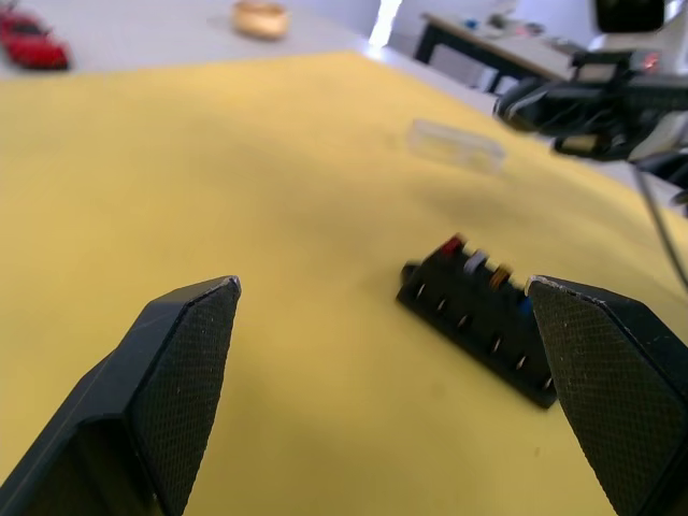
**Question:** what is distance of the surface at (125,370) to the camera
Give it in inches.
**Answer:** 2.4 inches

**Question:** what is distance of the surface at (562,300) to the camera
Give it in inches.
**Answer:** 3.4 inches

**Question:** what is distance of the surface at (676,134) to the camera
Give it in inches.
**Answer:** 10.0 inches

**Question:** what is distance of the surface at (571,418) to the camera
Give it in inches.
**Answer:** 3.3 inches

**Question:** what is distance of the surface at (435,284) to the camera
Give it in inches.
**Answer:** 8.9 inches

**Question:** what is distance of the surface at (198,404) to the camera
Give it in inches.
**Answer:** 3.0 inches

